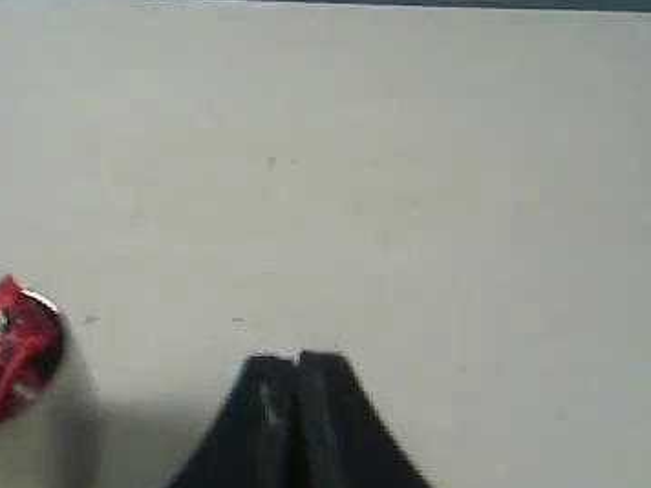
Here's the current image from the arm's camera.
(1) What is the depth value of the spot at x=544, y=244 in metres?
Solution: Estimated at 0.451m.
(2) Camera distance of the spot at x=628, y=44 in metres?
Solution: Around 0.579m.
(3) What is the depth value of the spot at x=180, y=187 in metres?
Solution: About 0.478m from the camera.
